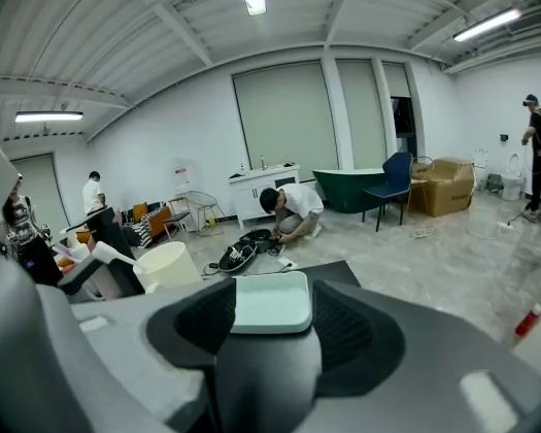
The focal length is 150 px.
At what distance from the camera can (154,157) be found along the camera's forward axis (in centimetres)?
249.7

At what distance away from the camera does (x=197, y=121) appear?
227.5 cm

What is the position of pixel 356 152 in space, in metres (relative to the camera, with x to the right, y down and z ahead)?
(1.546, -1.147, 2.453)

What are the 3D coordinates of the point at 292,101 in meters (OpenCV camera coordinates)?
(0.358, -1.935, 2.223)

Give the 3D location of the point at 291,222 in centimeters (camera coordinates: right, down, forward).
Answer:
(20.6, 5.8, 155.0)

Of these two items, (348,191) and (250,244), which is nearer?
(250,244)

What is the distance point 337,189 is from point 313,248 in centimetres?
95.7

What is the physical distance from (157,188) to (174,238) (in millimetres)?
1121

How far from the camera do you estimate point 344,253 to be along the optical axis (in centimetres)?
139.3

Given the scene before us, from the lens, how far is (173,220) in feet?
7.17

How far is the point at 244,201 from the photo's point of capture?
2211 mm

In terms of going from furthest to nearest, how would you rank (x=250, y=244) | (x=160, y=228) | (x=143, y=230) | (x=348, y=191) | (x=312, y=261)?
(x=160, y=228)
(x=143, y=230)
(x=348, y=191)
(x=250, y=244)
(x=312, y=261)

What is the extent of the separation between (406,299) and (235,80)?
11.561ft

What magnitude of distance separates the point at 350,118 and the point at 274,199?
227.0 centimetres

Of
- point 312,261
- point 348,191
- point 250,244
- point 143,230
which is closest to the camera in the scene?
point 312,261

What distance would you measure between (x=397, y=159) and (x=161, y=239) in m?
3.79

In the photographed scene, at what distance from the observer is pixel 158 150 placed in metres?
2.45

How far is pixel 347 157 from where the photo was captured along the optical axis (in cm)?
239.4

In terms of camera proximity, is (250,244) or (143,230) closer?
(250,244)

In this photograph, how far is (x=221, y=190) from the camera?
8.800 feet

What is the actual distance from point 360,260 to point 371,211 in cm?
109.5

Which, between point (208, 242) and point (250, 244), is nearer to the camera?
point (250, 244)

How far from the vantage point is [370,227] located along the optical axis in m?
1.66
